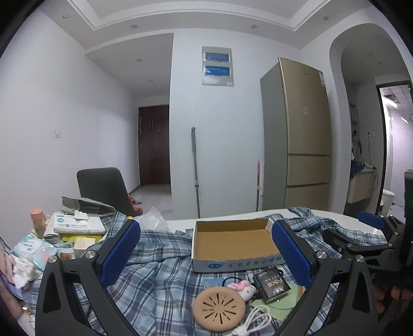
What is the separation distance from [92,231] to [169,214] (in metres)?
2.117

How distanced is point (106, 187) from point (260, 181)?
140.3 centimetres

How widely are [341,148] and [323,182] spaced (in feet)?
1.580

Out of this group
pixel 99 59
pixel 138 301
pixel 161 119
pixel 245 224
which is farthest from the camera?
pixel 161 119

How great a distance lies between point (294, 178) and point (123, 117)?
3276 mm

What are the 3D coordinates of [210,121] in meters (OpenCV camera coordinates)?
(0.044, -0.510, 1.461)

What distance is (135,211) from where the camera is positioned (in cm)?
114.9

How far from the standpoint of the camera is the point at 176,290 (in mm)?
226

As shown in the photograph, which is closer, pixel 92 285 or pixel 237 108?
pixel 92 285

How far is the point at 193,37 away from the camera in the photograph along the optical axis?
1.279 metres

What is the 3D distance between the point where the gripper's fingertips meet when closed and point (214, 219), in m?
0.475

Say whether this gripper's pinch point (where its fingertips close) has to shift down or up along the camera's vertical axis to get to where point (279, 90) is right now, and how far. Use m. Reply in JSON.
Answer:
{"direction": "up", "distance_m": 0.718}

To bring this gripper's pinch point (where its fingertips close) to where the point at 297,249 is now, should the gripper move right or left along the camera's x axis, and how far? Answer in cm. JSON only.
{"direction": "right", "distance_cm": 5.3}

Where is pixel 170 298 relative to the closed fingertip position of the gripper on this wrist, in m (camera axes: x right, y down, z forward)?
(-0.065, 0.191, 0.089)

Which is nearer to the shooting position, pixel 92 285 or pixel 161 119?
pixel 92 285

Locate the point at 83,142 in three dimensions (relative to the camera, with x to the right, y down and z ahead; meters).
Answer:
(-1.642, -0.417, 1.610)

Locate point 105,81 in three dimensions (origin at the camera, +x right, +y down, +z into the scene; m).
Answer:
(-1.695, -1.553, 1.923)

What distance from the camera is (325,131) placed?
105.1cm

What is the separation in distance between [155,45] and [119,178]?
1824 mm

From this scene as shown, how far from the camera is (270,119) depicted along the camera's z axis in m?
1.332

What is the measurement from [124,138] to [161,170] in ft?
4.410

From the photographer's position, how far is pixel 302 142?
3.449 feet

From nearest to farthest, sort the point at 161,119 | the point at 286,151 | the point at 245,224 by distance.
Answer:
the point at 245,224
the point at 286,151
the point at 161,119

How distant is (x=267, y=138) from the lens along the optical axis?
143.1 centimetres

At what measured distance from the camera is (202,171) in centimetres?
152.4

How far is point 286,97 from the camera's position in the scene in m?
0.991
